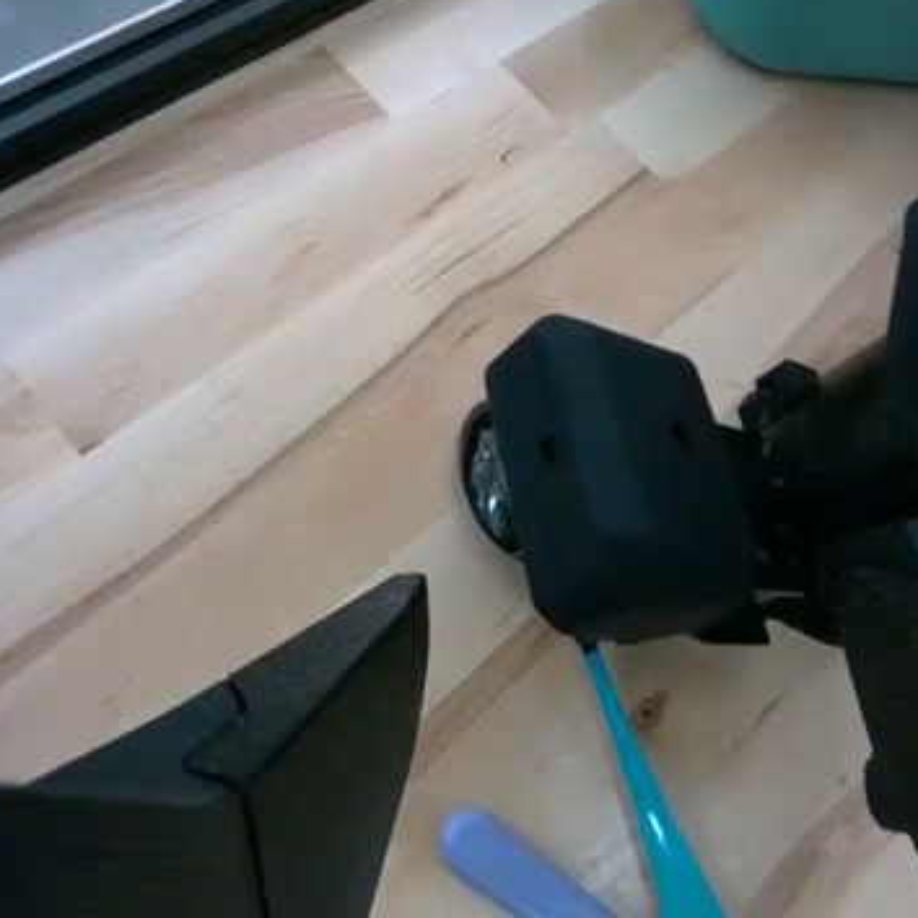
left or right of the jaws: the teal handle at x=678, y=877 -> right
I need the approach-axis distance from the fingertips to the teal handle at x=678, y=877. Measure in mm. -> 97
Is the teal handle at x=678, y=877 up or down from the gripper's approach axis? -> down
